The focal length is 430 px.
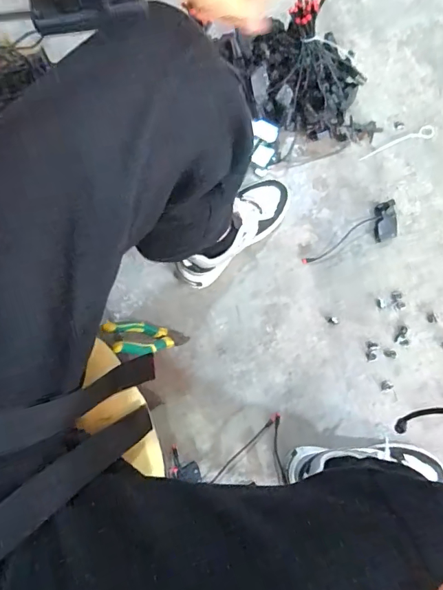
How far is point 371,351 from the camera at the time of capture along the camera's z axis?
2.675 ft

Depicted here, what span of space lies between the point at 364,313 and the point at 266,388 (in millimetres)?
246

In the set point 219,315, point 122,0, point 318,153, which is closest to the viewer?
point 122,0

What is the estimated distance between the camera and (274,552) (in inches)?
12.33

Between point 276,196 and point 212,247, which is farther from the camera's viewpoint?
point 276,196

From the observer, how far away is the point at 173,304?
32.90 inches

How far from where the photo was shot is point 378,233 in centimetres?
86.7

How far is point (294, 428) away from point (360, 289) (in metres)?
0.304

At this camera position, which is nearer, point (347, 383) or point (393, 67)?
point (347, 383)

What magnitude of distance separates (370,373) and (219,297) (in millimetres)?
323

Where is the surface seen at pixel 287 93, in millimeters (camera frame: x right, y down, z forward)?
(132, -404, 856)

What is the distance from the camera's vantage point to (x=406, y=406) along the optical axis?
801 mm

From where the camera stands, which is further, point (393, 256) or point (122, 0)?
point (393, 256)

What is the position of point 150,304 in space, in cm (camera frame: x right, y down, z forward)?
(-14.0, 1.8, 83.7)

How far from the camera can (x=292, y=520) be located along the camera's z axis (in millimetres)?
327

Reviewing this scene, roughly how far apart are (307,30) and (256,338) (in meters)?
0.579

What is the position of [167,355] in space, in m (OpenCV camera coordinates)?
(-0.103, 0.115, 0.815)

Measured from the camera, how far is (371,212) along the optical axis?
0.879m

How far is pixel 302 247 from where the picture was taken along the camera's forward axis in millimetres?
863

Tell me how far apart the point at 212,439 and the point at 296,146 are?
0.617 metres

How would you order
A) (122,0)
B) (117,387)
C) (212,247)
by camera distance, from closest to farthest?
(122,0), (117,387), (212,247)

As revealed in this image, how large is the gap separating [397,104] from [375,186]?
0.681 ft

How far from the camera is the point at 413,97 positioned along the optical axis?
3.099 feet
